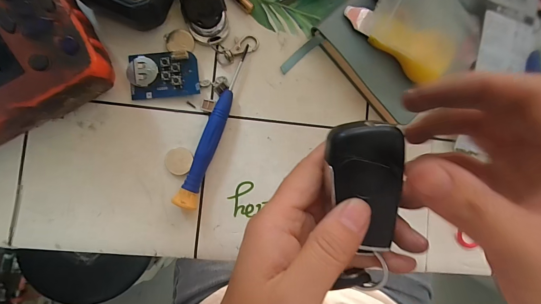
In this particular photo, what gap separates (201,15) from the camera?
205 mm

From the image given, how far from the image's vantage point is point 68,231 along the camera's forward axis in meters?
0.20

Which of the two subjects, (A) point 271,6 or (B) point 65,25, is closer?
(B) point 65,25

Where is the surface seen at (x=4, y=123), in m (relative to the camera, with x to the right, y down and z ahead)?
(-0.153, -0.016, 0.165)

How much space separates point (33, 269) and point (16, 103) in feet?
2.21

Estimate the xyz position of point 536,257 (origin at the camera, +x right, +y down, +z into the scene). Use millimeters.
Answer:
(92, 36, 99)

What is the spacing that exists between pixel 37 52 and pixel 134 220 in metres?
0.12

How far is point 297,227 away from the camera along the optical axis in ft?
0.44

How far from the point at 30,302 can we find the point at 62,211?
836mm

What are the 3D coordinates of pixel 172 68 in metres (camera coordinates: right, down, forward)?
(-0.069, -0.059, 0.203)

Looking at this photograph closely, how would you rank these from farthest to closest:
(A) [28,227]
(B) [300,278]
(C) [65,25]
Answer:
(A) [28,227]
(C) [65,25]
(B) [300,278]

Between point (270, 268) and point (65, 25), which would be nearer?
point (270, 268)

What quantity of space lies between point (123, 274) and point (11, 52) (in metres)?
0.63

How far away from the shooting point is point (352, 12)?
209 mm

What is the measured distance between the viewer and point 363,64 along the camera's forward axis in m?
0.21

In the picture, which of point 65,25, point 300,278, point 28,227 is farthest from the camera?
point 28,227

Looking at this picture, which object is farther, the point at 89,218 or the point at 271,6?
the point at 271,6

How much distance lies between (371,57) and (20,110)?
22.6cm

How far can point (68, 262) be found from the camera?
2.080ft

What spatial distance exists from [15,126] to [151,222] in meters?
0.10

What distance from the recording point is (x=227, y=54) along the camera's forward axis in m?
0.21

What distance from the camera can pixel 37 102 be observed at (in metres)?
0.16

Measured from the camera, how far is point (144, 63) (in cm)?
20.2
